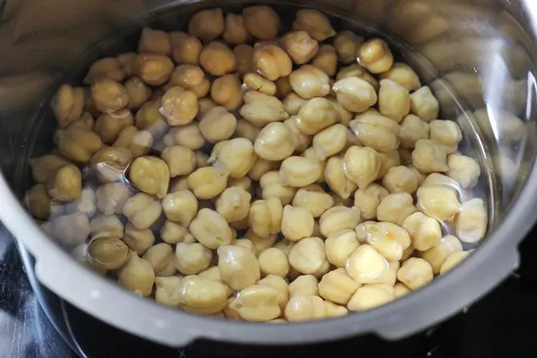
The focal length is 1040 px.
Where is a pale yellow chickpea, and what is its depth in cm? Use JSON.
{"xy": [257, 303], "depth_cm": 31.0}
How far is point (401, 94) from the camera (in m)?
0.36
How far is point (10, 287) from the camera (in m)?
0.33
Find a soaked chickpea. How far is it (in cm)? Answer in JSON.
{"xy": [355, 94], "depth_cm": 35.8}
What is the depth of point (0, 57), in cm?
33.1
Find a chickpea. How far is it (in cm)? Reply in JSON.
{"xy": [202, 295], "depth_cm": 30.6}
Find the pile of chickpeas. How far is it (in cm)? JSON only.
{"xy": [256, 172], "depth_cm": 35.7}
